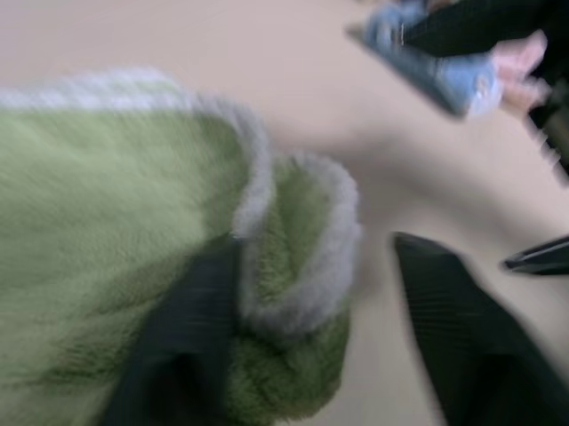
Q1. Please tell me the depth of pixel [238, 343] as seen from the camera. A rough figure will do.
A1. about 0.08 meters

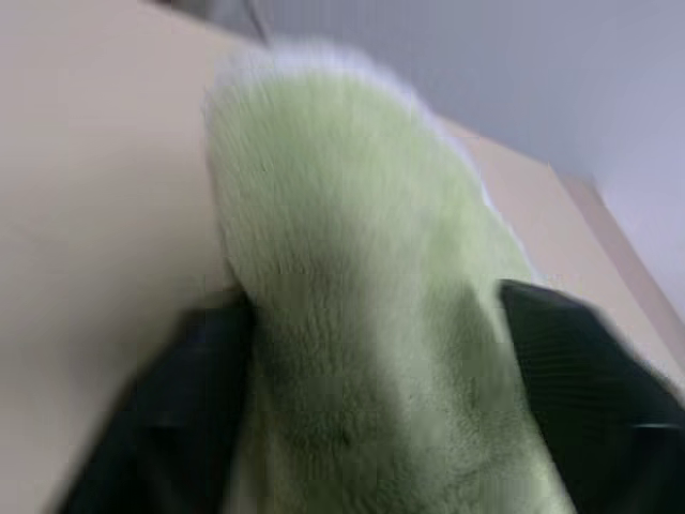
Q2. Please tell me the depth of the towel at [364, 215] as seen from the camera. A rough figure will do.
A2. about 0.09 meters

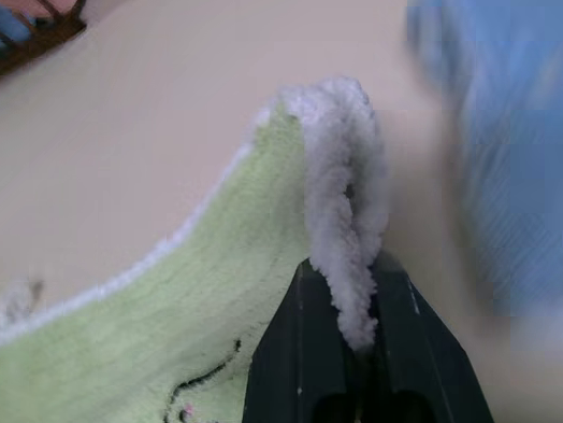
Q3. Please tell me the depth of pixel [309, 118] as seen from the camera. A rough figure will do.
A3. about 0.09 meters

